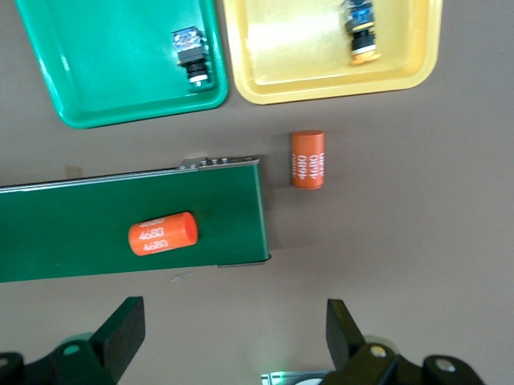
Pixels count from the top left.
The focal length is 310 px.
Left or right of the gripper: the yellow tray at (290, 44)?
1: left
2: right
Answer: 2: right
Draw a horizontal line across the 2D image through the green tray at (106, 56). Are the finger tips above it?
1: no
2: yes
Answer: 1: no
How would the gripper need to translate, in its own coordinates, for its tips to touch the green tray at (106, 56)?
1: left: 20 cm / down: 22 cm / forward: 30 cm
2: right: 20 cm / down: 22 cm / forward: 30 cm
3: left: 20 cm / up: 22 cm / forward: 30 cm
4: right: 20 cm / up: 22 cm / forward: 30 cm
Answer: 3: left: 20 cm / up: 22 cm / forward: 30 cm
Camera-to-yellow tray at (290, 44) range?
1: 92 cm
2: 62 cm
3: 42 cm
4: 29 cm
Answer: 3: 42 cm
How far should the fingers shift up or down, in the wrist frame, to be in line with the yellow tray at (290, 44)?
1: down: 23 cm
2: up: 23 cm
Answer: 2: up: 23 cm
